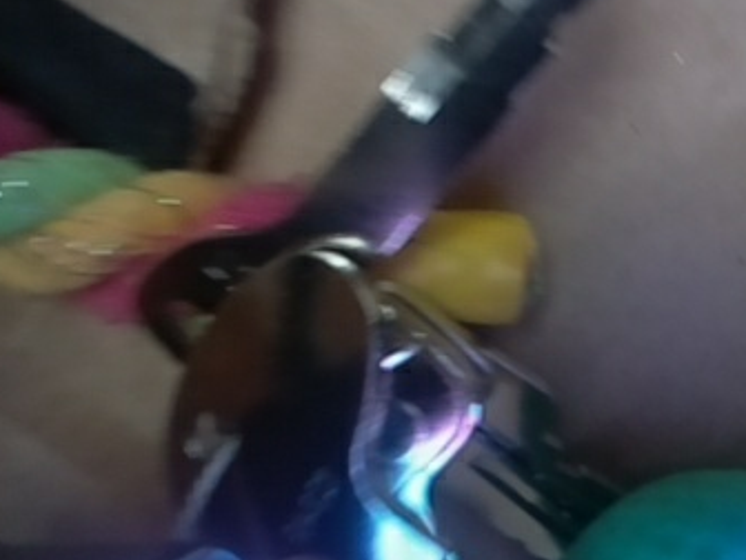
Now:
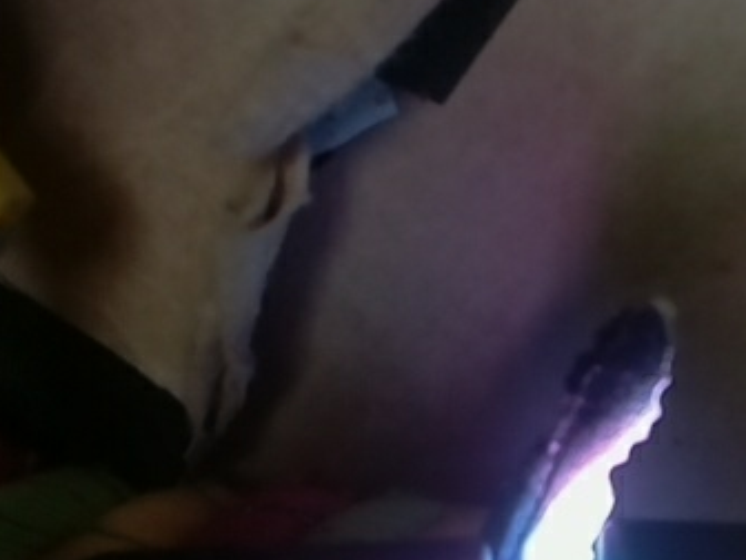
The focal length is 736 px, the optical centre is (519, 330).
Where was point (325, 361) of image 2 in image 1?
[317, 62]
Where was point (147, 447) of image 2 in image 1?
[166, 135]
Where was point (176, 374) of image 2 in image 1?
[189, 62]
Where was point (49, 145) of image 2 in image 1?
out of view
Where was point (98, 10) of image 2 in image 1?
out of view
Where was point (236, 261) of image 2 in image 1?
out of view
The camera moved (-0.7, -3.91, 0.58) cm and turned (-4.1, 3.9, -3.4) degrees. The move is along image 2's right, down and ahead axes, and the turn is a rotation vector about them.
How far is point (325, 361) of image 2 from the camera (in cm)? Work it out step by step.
Match in image 1: (317, 62)
Lens distortion: small
Corrected for the turn = (317, 62) rotated by (4.1, -3.9, 3.4) degrees = (274, -20)
Parallax in y = -20 - 361 = -381 px
Pixels from centre = -20 - 330 = -350 px
Depth = (focal length × move down - pixels from centre × move ahead) / parallax = (736 × (-3.91) - (-350) × 0.58) / (-381) = (-2877.76 - (-203)) / (-381) = -2674.76 / (-381) = 7.0 cm
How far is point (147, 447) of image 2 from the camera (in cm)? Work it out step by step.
Match in image 1: (166, 135)
Lens distortion: too large to triangulate
Depth by eye ≈ 6.6 cm
